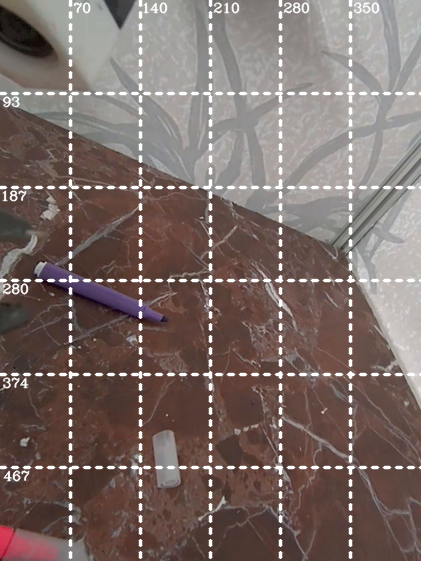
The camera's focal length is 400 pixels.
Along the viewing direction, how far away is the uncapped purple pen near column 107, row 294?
15.5 in
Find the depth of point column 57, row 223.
17.9 in
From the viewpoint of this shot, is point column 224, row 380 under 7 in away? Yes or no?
no
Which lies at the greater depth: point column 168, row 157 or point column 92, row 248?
point column 168, row 157
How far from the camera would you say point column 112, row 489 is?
11.1 in
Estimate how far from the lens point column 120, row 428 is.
12.4 in
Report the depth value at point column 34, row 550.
9.1 in
